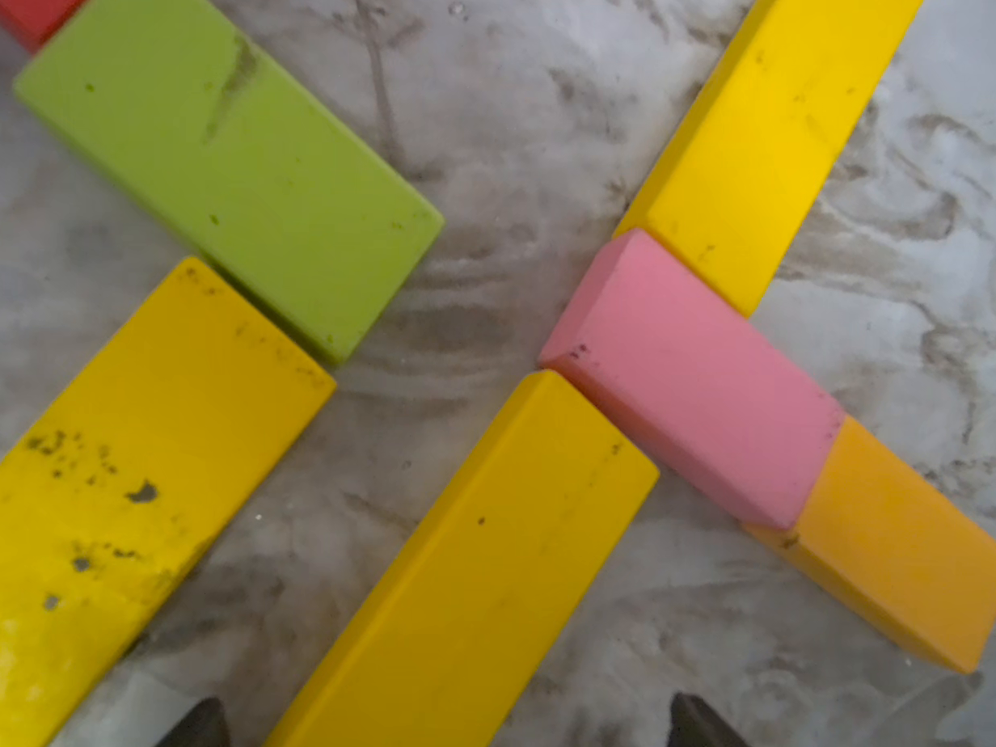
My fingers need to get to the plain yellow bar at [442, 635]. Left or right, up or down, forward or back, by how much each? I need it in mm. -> Left 2 millimeters, then up 15 millimeters, then forward 5 millimeters.
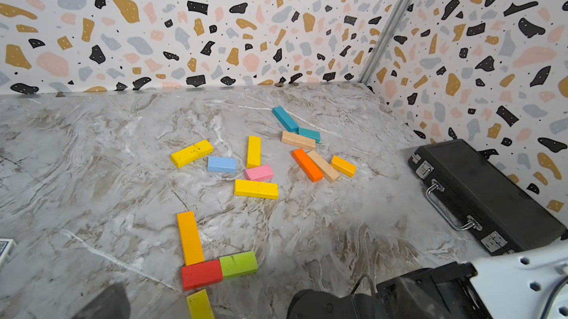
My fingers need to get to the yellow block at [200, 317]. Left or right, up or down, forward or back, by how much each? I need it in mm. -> Left 82 millimeters, then down 283 millimeters, then forward 170 millimeters.
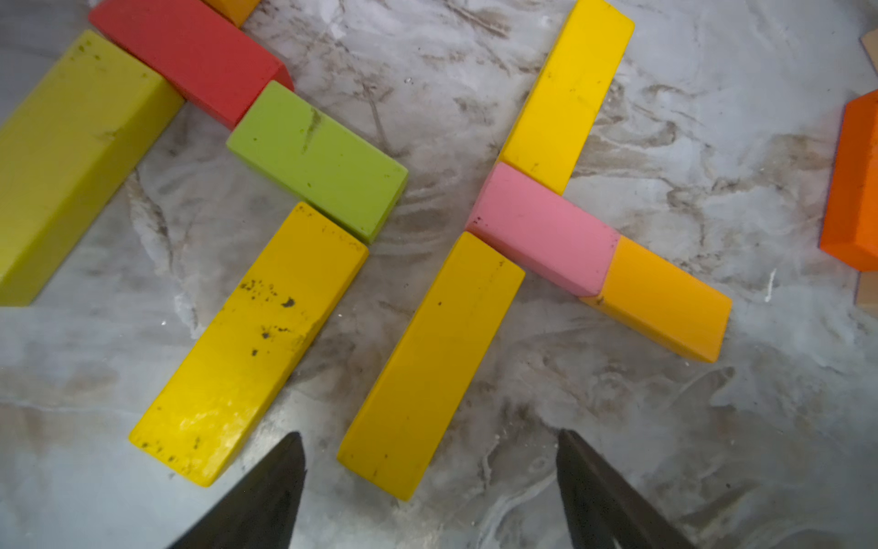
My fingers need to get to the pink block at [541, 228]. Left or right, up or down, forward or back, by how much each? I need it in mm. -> Right 43 millimeters, then up 47 millimeters, then forward 57 millimeters.
